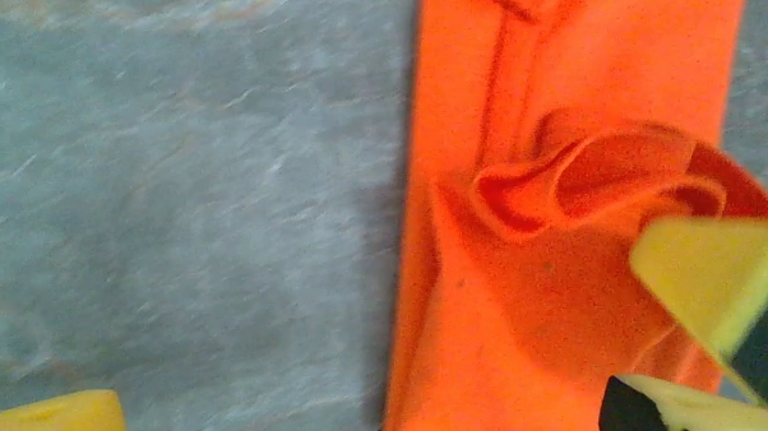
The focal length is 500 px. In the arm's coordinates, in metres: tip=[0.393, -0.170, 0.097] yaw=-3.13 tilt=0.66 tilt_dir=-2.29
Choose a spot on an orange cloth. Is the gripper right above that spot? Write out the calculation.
Orange cloth: pixel (579, 27)
Where the gripper would land: (247, 327)
Gap right in the image ≈ 0.140 m
Gap up in the image ≈ 0.116 m
Image right, in the arm's axes = (cos(yaw), sin(yaw)) = (cos(-3.13), sin(-3.13)) = (-1.000, -0.012)
Image up, in the arm's axes = (-sin(yaw), cos(yaw)) = (0.012, -1.000)
Move = gap right × image right + gap up × image up = 0.140 × (-1.000, -0.012) + 0.116 × (0.012, -1.000) = (-0.139, -0.118) m
Goal = tip + move = (0.393, -0.170) + (-0.139, -0.118) = (0.254, -0.288) m
Distance to move = √((-0.139)² + (-0.118)²) = 0.182 m
Lined up (within 0.02 m)? 0.182 ≥ 0.02, so no
